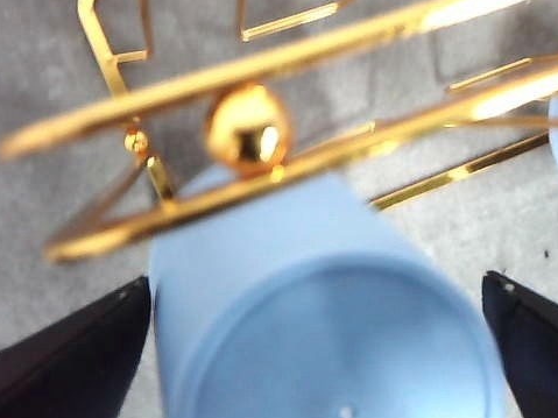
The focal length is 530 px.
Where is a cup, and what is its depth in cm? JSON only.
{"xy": [322, 359], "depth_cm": 9.5}
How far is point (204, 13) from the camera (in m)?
0.22
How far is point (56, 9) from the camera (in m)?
0.21
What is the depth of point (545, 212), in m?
0.27
